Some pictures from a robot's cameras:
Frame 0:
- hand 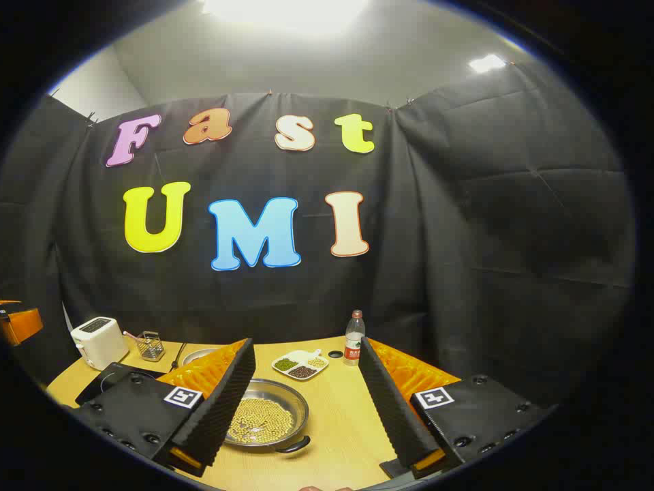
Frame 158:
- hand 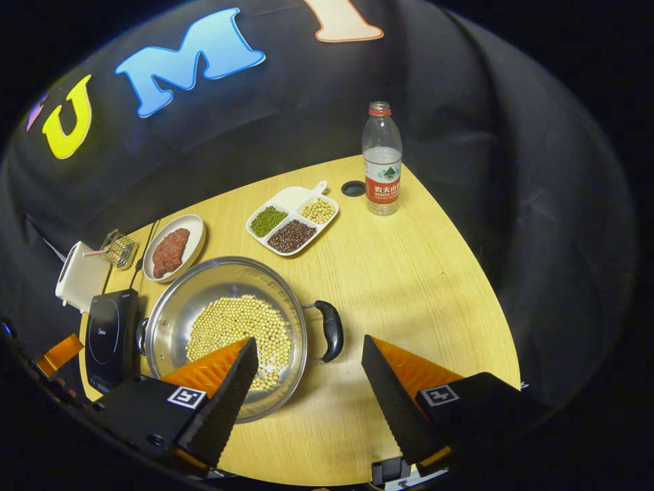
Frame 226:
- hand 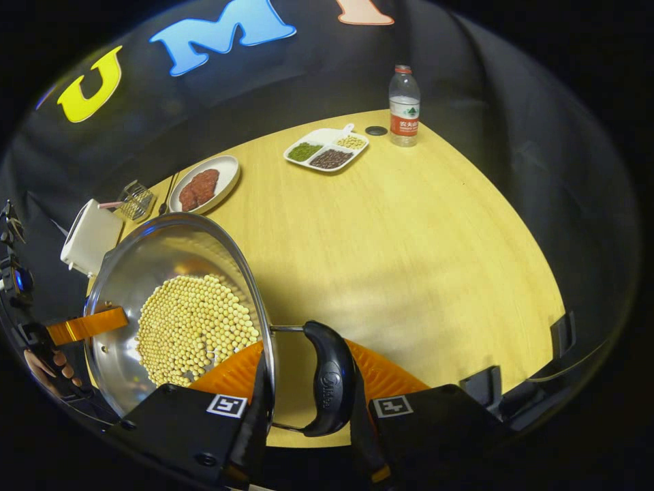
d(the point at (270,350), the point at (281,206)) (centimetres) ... 32
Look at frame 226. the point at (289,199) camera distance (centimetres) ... 39
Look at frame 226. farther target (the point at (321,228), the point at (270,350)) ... point at (321,228)
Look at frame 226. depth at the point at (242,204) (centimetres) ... 41
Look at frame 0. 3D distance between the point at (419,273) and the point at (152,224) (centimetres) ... 117
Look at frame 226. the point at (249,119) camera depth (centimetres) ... 51
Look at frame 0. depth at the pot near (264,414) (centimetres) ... 37
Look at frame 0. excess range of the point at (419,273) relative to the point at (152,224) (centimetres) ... 26
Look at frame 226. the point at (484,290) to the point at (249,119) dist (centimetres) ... 71
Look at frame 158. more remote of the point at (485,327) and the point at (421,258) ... point at (421,258)
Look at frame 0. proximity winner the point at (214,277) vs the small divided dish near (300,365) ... small divided dish near (300,365)
